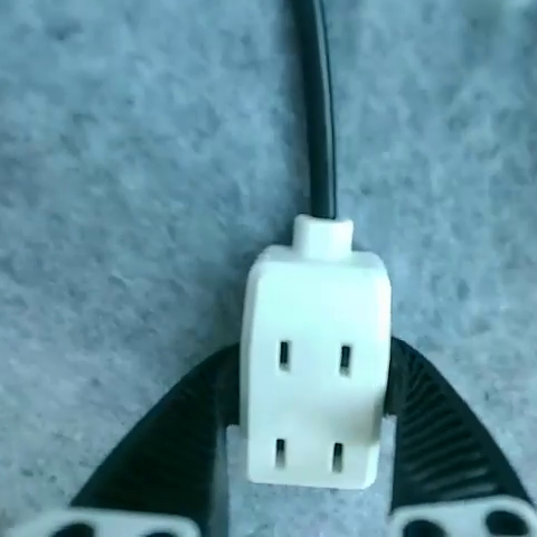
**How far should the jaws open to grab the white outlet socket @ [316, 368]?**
30 mm.

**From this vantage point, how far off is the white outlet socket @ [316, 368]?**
101 mm.

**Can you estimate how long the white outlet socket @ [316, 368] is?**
58 mm.

